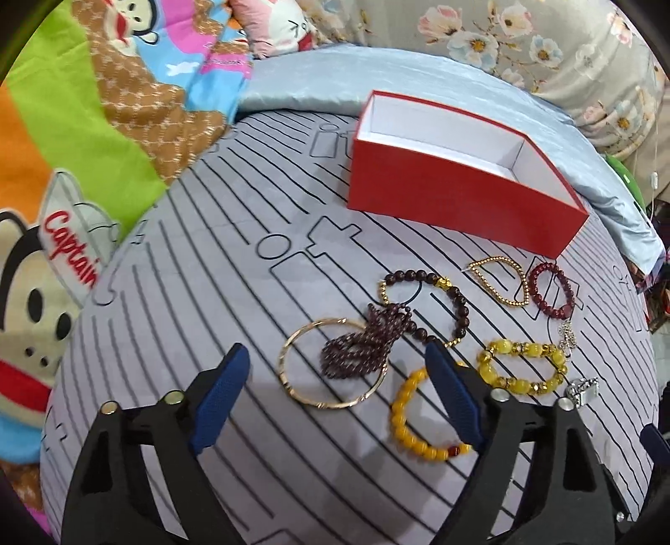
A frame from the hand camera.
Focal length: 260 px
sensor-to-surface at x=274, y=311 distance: 16 centimeters
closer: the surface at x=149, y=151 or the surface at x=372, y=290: The surface at x=372, y=290
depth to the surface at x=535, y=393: 13 centimeters
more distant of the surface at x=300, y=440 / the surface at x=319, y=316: The surface at x=319, y=316
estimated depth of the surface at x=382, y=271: 18 centimeters
